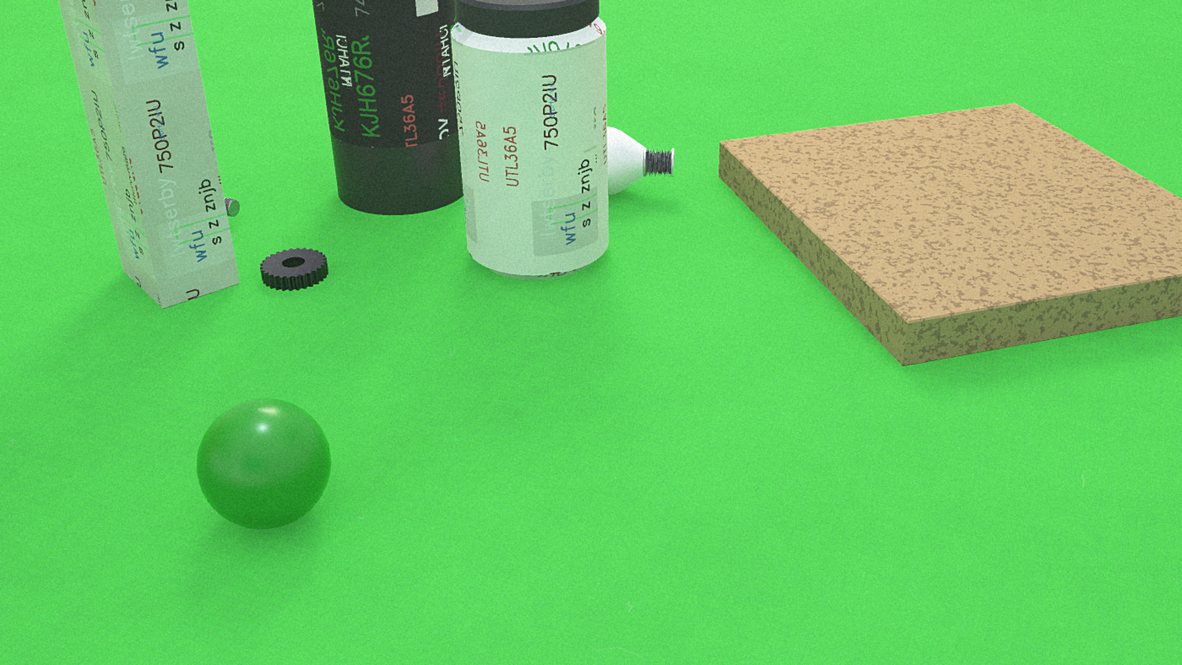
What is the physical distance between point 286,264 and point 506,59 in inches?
6.42

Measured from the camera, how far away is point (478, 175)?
0.58 meters

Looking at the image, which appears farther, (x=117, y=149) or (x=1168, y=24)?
(x=1168, y=24)

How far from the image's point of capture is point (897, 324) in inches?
20.89

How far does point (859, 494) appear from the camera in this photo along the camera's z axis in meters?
0.46

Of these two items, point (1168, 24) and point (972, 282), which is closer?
point (972, 282)

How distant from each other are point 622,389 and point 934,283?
15.2 centimetres

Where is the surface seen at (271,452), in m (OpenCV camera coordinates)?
(-0.110, 0.041, 0.419)

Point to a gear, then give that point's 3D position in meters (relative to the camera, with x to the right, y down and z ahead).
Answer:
[294, 269], at (-0.148, -0.031, 0.607)

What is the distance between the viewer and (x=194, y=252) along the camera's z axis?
1.930ft

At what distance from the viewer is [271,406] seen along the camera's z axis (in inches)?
16.98

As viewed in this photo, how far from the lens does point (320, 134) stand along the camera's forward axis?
788mm

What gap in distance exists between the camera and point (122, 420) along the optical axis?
1.667 feet

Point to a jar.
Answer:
(533,134)

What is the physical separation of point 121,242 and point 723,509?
0.34 metres

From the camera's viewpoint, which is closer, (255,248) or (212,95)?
(255,248)

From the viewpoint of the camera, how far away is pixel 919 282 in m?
0.55

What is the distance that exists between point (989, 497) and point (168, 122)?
38.8cm

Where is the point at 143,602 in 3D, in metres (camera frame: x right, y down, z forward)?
(-0.152, 0.091, 0.414)
